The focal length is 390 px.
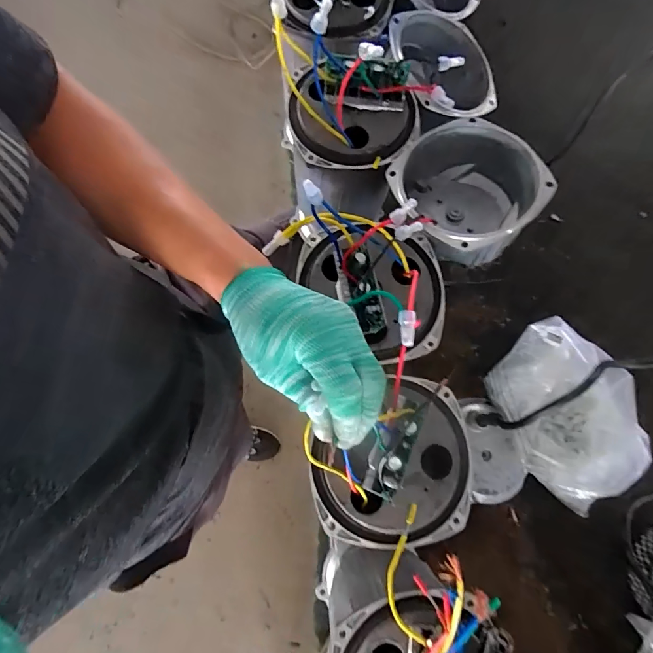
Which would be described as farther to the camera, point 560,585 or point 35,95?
point 560,585

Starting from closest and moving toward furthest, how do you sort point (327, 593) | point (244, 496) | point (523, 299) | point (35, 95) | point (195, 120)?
point (35, 95) → point (327, 593) → point (523, 299) → point (244, 496) → point (195, 120)

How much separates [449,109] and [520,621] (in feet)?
2.087

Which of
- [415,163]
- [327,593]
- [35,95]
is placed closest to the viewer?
[35,95]

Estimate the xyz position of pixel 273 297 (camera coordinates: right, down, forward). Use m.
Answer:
(-0.038, -0.021, 0.284)

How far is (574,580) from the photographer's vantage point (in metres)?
0.525

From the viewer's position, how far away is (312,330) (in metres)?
0.254

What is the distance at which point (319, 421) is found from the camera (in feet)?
0.889

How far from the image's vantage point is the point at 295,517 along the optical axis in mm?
1278

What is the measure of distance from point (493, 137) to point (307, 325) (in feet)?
0.965

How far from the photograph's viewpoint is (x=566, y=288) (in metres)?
0.625

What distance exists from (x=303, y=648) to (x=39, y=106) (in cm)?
144.1

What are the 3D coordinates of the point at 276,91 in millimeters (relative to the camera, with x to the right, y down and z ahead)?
(-210, -984, 1644)

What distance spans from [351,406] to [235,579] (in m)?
1.278

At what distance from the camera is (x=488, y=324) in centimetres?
59.4

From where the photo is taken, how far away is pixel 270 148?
1797mm

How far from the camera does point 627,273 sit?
25.87 inches

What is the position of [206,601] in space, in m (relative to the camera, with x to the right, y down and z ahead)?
(-0.377, 0.864, 1.232)

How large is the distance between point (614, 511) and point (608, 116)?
605 millimetres

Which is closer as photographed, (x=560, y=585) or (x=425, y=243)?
(x=425, y=243)

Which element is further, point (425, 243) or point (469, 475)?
point (425, 243)

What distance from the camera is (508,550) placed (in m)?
0.529

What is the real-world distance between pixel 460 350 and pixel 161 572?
47.89 inches
